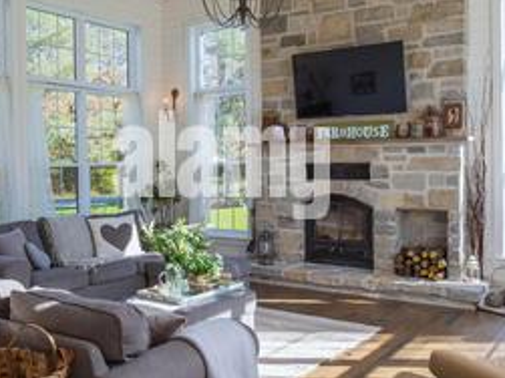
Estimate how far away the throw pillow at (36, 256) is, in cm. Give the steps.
Edges: (28, 240), (44, 269)
Physical size ≈ 27.9 cm
Size in pixels = √((44 − 28)² + (269 − 240)²) = 33 px
Focal length ≈ 600 px
Depth = focal length × physical size / size in pixels = 600 × 27.9 / 33 = 507.3 cm
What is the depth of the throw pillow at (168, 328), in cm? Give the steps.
Edges: (148, 323), (186, 323)
Physical size ≈ 15.7 cm
Size in pixels = 186 − 148 = 38 px
Depth = focal length × physical size / size in pixels = 600 × 15.7 / 38 = 247.9 cm
